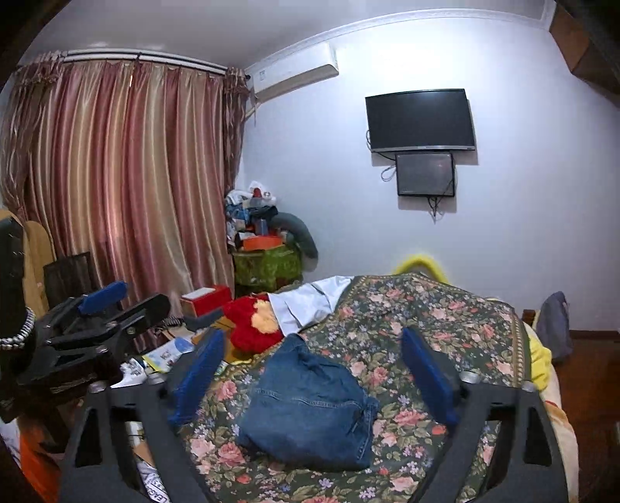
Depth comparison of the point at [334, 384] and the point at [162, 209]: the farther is the point at [162, 209].
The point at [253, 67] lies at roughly 6 feet from the camera.
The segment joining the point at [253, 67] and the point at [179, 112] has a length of 3 feet.
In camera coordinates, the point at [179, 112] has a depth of 5 feet.
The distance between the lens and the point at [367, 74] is 5 feet.
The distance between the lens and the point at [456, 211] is 4 feet.
